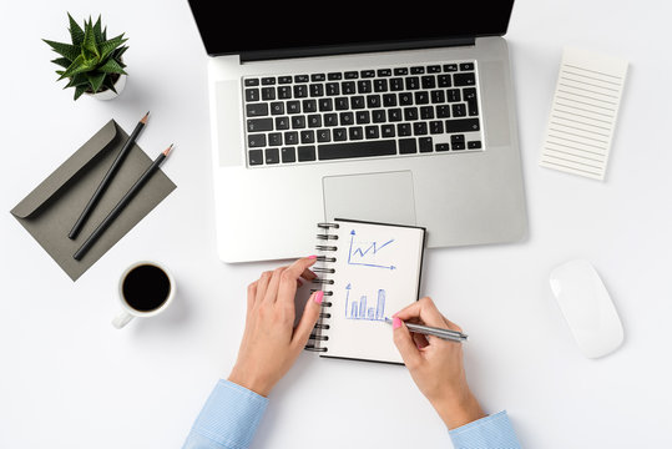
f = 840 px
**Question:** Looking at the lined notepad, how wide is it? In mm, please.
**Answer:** It measures about 76 mm.

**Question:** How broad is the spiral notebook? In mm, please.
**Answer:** That'd be about 123 mm.

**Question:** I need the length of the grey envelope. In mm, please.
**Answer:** Maybe 176 mm.

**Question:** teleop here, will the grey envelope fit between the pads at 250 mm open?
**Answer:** yes

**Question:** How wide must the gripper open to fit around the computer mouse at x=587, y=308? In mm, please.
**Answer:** I'd say 56 mm.

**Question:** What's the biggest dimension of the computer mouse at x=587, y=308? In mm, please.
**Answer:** Estimated 113 mm.

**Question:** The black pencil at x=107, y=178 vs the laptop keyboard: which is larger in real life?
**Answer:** The laptop keyboard is the bigger object.

